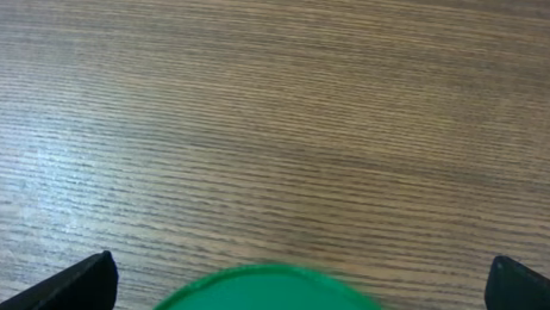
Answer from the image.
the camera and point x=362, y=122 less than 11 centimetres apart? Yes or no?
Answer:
No.
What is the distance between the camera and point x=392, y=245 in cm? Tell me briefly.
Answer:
About 15.9 centimetres from the camera.
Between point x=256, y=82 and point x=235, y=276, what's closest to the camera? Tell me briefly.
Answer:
Point x=235, y=276, I think.
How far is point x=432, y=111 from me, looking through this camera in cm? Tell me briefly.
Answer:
It's 18.0 centimetres away.
